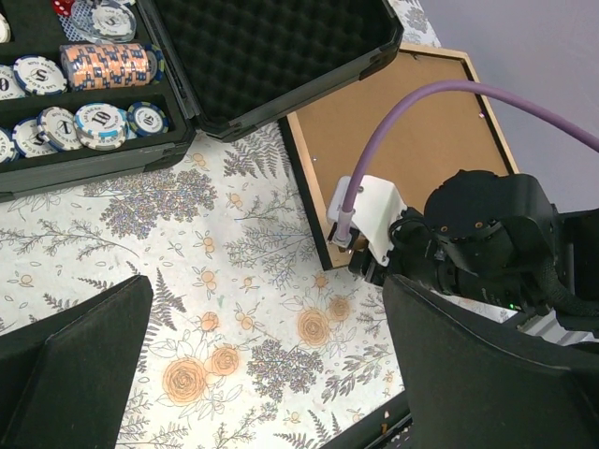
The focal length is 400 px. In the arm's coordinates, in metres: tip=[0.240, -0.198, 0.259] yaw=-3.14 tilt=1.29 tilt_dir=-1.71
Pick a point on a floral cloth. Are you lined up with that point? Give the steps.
Floral cloth: pixel (269, 364)
Where the gripper would land if lowered vertically: (147, 345)
Gap right in the picture ≈ 0.119 m
Gap up in the picture ≈ -0.013 m
Picture right, in the arm's axes = (cos(yaw), sin(yaw)) = (cos(-3.14), sin(-3.14)) = (-1.000, -0.002)
Picture up, in the arm's axes = (-sin(yaw), cos(yaw)) = (0.002, -1.000)
Move = gap right × picture right + gap up × picture up = 0.119 × (-1.000, -0.002) + (-0.013) × (0.002, -1.000) = (-0.119, 0.013) m
Goal = tip + move = (0.240, -0.198) + (-0.119, 0.013) = (0.121, -0.185) m
Length of the move = √((-0.119)² + 0.013²) = 0.120 m
Lined up (within 0.02 m)? 0.120 ≥ 0.02, so no
